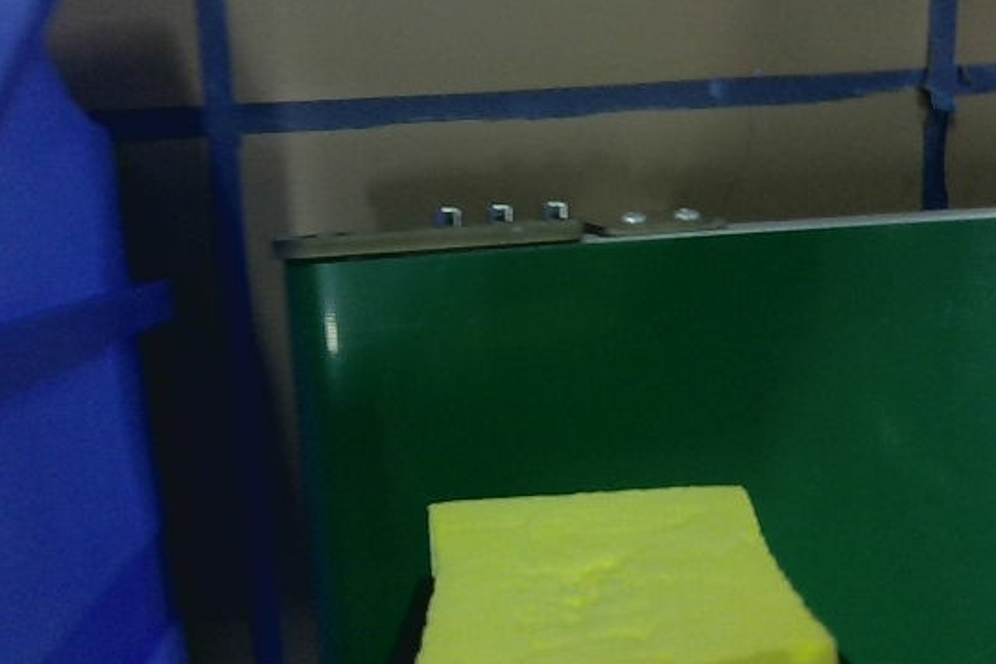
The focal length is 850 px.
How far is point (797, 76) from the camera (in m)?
0.291
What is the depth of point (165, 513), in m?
0.297
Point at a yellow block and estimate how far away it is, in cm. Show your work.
Pixel: (620, 624)
Opposite edges: (428, 622), (818, 622)
Size in pixels = 818 - 428 = 390 px
Physical size ≈ 5.5 cm
Distance from the camera = focal length · physical size / size in pixels = 850 · 5.5 / 390 = 12.0 cm
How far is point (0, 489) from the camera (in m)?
0.191
